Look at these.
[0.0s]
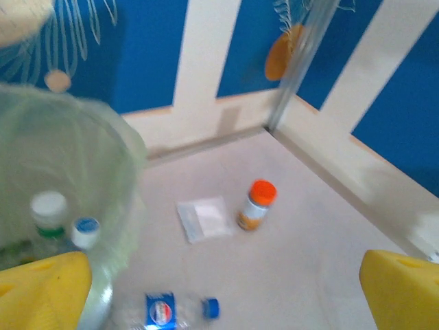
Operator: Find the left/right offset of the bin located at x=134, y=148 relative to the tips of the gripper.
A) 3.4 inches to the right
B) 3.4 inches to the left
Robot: B) 3.4 inches to the left
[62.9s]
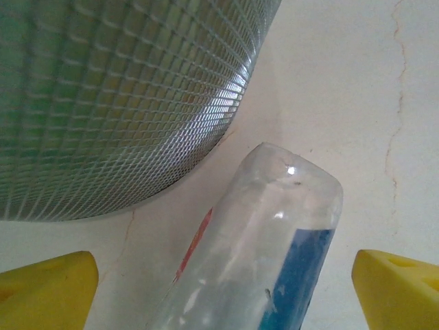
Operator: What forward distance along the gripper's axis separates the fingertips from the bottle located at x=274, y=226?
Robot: 0.7 inches
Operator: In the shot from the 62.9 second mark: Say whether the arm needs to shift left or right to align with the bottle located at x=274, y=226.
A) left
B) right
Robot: B) right
